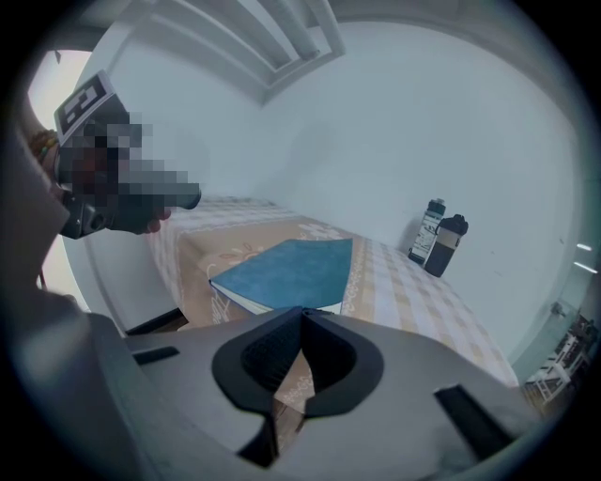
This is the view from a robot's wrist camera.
which is nearer, point 332,178 or point 197,211
Reply in plain English. -> Of point 332,178 and point 197,211, the lower depth value goes to point 197,211.
In terms of distance from the camera, by what margin does point 172,248 exceed point 218,270? Reply in plain English. -> Seen from the camera, point 172,248 lies further off than point 218,270 by about 0.075 m.
Point 332,178 is how far from point 172,248? Reply in plain English. -> The estimated distance from point 332,178 to point 172,248 is 0.699 m.
If I'm looking through this camera, how far away is point 243,193? Reply in plain English. -> The depth of point 243,193 is 0.964 m.
Given 0.5 m, is point 331,141 nearer the camera than that? -> nope
Find the distance between point 243,193 and point 197,211. Reply in plain English. -> The direct distance between point 243,193 and point 197,211 works out to 0.639 m.
